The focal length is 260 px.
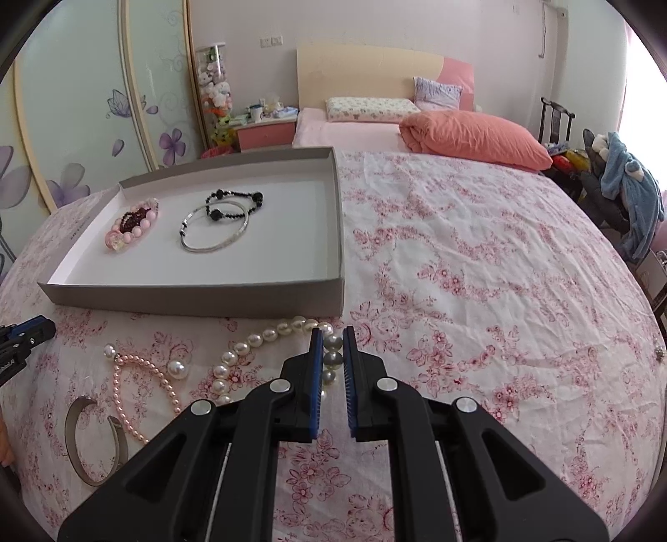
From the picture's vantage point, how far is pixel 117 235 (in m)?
0.210

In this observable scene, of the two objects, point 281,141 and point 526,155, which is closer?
point 526,155

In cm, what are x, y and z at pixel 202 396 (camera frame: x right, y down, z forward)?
(-7.3, 7.1, 11.9)

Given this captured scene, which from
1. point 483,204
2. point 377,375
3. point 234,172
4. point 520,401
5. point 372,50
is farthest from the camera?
point 372,50

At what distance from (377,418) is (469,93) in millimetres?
2471

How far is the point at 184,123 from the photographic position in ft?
4.985

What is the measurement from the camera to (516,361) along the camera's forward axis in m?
0.126

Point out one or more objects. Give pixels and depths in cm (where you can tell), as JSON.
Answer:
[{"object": "salmon duvet", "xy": [471, 139], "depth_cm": 85.7}, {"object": "white pearl necklace", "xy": [267, 335]}, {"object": "nightstand", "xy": [267, 131], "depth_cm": 164.0}, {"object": "metal cuff", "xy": [89, 442]}, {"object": "tray", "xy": [200, 298], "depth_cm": 13.6}, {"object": "pink pearl bracelet", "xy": [144, 394]}]

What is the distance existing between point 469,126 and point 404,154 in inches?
32.94

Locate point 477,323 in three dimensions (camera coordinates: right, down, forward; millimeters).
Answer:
(95, 35, 148)

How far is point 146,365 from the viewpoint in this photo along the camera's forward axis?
12.6 centimetres

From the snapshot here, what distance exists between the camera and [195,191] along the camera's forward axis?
277 millimetres

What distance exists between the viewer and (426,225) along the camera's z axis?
0.219m

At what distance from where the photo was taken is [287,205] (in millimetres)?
243

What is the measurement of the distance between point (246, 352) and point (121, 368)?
0.099 metres

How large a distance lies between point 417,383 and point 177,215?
10.85 inches

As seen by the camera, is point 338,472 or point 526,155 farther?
point 526,155

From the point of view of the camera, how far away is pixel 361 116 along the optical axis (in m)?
1.455
